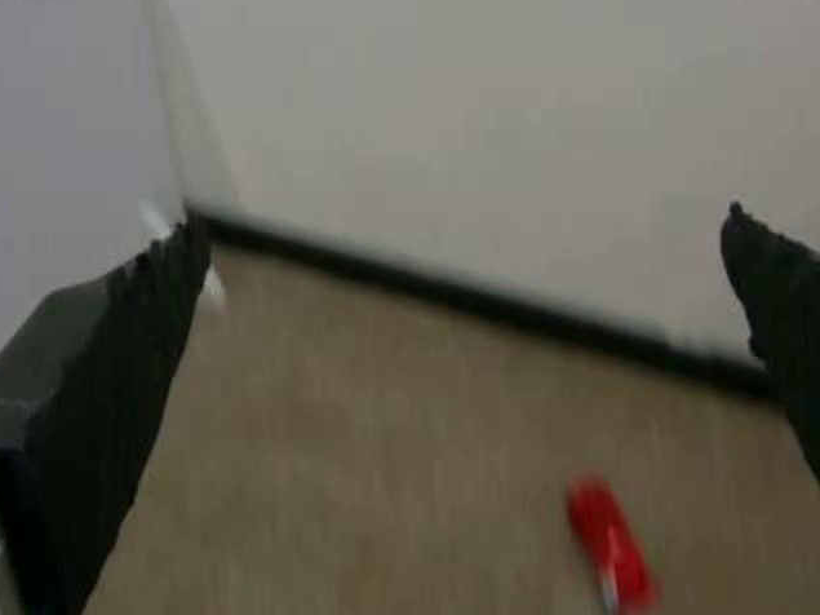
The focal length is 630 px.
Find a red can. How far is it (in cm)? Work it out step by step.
Position in the image: (611, 551)
Edges: (586, 559), (635, 537)
Apparent size = √((635 - 586)² + (559 - 537)²) = 54 px
Physical size ≈ 5.5 cm
Distance from the camera = focal length · physical size / apparent size = 630 · 5.5 / 54 = 64.2 cm
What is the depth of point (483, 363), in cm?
89.8
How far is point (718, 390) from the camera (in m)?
0.825
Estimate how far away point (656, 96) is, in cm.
69.9
